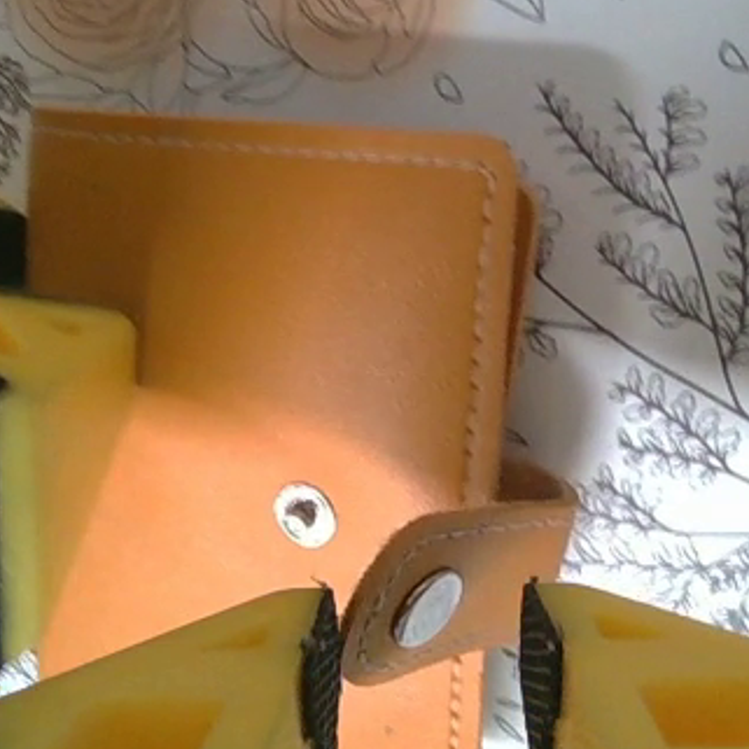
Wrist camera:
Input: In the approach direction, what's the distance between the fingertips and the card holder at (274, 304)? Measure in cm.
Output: Around 3.7 cm to go.
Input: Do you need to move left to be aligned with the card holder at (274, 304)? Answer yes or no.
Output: yes
